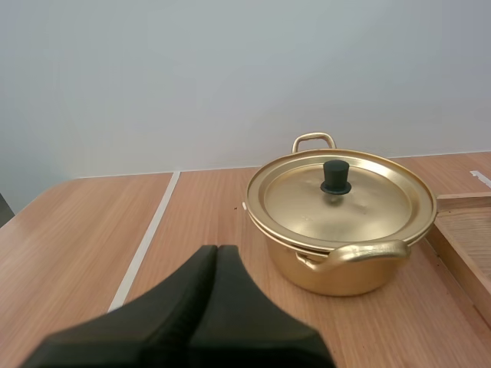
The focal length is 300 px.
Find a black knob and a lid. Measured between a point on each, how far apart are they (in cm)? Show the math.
Black knob: at (336, 169), depth ≈ 26.5 cm
Lid: at (319, 199), depth ≈ 26.9 cm
Difference in the image plane ≈ 3.1 cm
Depth difference = 26.9 − 26.5 = 0.4 cm
Distance = √(difference in the image plane² + depth difference²) = √(3.1² + 0.4²) = 3.1 cm
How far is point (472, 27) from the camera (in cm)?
38.6
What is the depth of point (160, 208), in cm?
41.3
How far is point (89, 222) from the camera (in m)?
0.397
